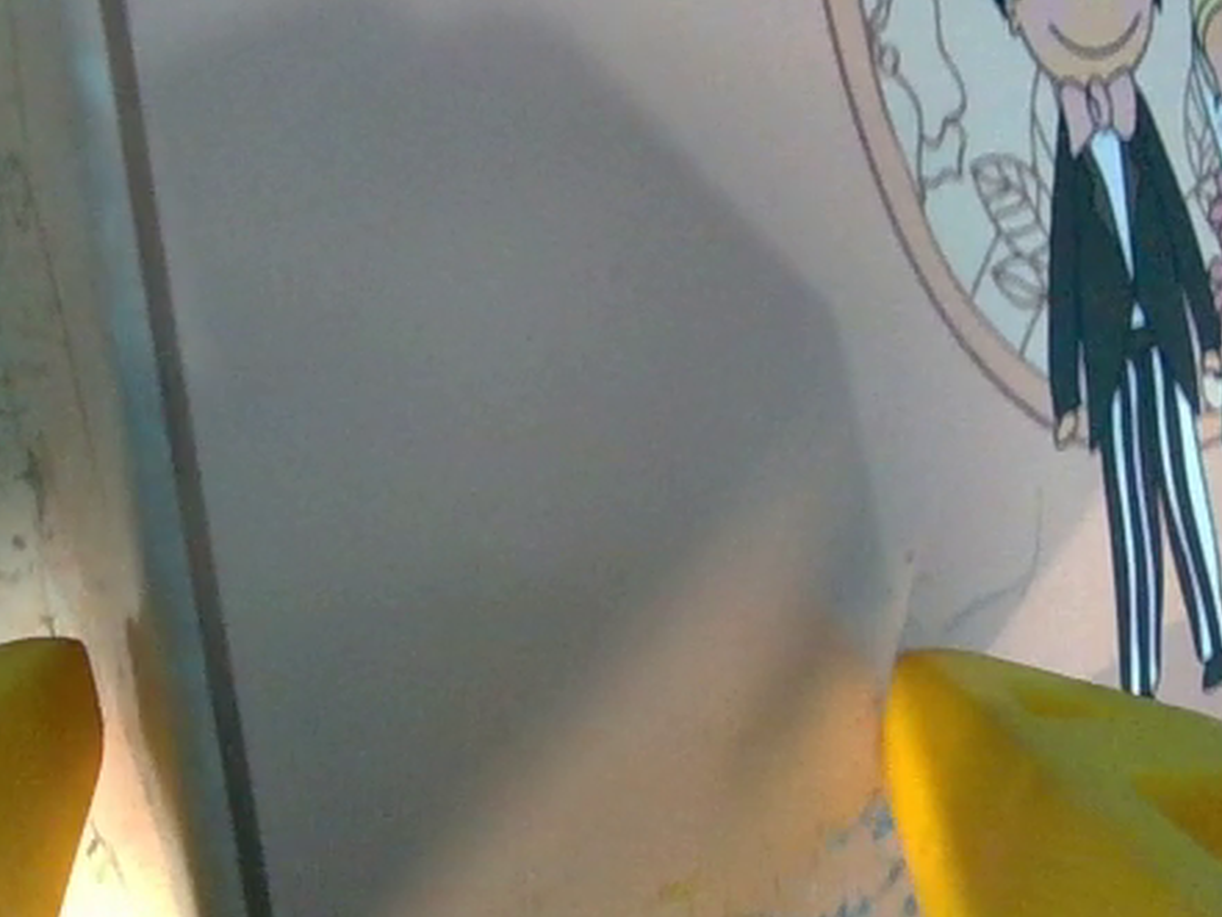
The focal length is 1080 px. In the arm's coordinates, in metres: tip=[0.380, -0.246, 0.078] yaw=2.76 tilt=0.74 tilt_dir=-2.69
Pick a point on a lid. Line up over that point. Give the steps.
Lid: at (500, 56)
Going straight down, the gripper lands at: (485, 702)
Offset right in the picture ≈ -0.010 m
Offset up in the picture ≈ 0.050 m
Picture right, in the arm's axes = (cos(yaw), sin(yaw)) = (cos(2.76), sin(2.76)) = (-0.928, 0.372)
Picture up, in the arm's axes = (-sin(yaw), cos(yaw)) = (-0.372, -0.928)
Move = offset right × picture right + offset up × picture up = -0.010 × (-0.928, 0.372) + 0.050 × (-0.372, -0.928) = (-0.009, -0.050) m
New position = tip + move = (0.380, -0.246) + (-0.009, -0.050) = (0.371, -0.296) m
Length of the move = √((-0.009)² + (-0.050)²) = 0.051 m
Already lined up (within 0.02 m)? 0.051 ≥ 0.02, so no
